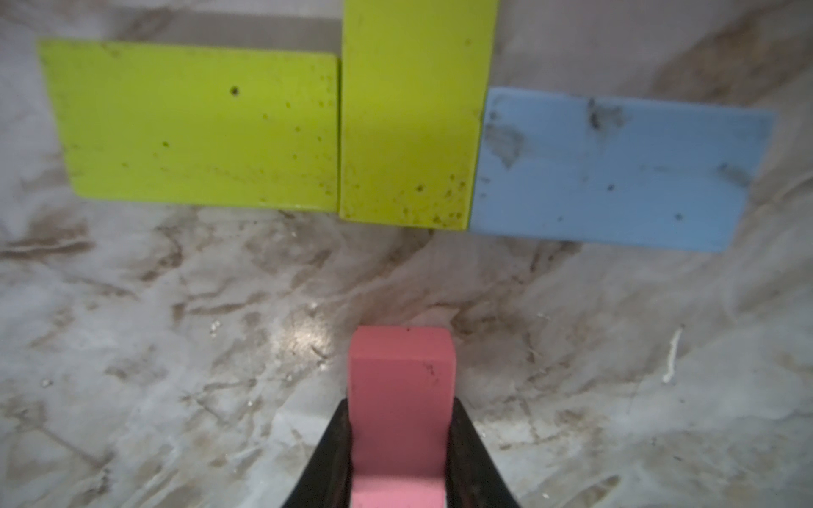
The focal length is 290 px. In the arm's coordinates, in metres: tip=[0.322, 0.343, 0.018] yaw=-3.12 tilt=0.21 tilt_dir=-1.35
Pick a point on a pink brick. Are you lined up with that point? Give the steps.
Pink brick: at (401, 387)
Spot straight below the gripper: (402, 414)
Error right in the picture ≈ 0.000 m
Error up in the picture ≈ 0.023 m
Picture right, in the arm's axes = (cos(yaw), sin(yaw)) = (cos(-3.12), sin(-3.12)) = (-1.000, -0.022)
Picture up, in the arm's axes = (-sin(yaw), cos(yaw)) = (0.022, -1.000)
Move = error right * picture right + error up * picture up = 0.000 * (-1.000, -0.022) + 0.023 * (0.022, -1.000) = (0.001, -0.023) m
Target = tip + move = (0.322, 0.343) + (0.001, -0.023) = (0.323, 0.320) m
Distance to move = sqrt(0.001^2 + (-0.023)^2) = 0.023 m
Lined up (within 0.02 m)? 0.023 >= 0.02, so no
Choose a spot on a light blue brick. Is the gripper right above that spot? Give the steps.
Light blue brick: at (615, 171)
Spot straight below the gripper: (402, 414)
Error right in the picture ≈ 0.047 m
Error up in the picture ≈ 0.074 m
Picture right, in the arm's axes = (cos(yaw), sin(yaw)) = (cos(-3.12), sin(-3.12)) = (-1.000, -0.022)
Picture up, in the arm's axes = (-sin(yaw), cos(yaw)) = (0.022, -1.000)
Move = error right * picture right + error up * picture up = 0.047 * (-1.000, -0.022) + 0.074 * (0.022, -1.000) = (-0.045, -0.075) m
Target = tip + move = (0.322, 0.343) + (-0.045, -0.075) = (0.277, 0.268) m
Distance to move = sqrt((-0.045)^2 + (-0.075)^2) = 0.087 m
Lined up (within 0.02 m)? 0.087 >= 0.02, so no
